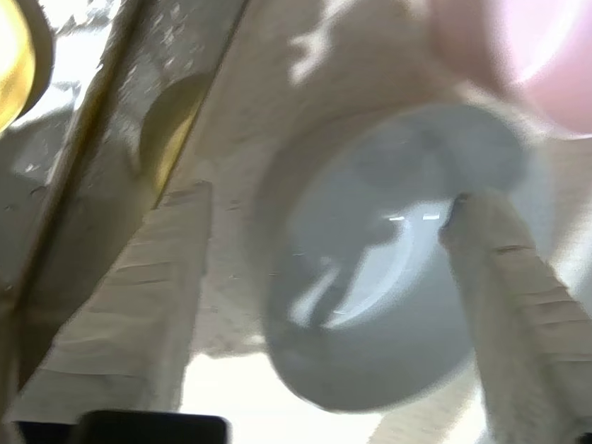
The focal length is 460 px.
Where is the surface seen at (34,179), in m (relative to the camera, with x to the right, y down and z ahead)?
(-0.192, -0.031, 0.329)

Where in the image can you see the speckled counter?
(272, 66)

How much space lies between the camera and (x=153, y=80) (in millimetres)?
341

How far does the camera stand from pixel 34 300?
1.128 ft

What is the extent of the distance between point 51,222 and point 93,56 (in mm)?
126

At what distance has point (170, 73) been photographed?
343 mm

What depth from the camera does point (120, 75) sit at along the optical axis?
33.2 centimetres

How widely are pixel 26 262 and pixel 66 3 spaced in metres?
0.190

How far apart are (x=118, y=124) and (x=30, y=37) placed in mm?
78

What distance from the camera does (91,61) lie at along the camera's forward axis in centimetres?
32.2

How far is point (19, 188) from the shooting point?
1.072 ft

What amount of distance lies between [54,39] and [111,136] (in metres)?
0.074

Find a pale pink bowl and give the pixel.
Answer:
(582, 44)

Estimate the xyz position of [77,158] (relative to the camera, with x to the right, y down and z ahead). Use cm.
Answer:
(-16.3, -4.7, 33.6)

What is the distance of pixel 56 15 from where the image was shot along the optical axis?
12.15 inches

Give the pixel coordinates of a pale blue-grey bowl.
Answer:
(356,312)

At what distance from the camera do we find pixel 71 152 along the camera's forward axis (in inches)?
13.14
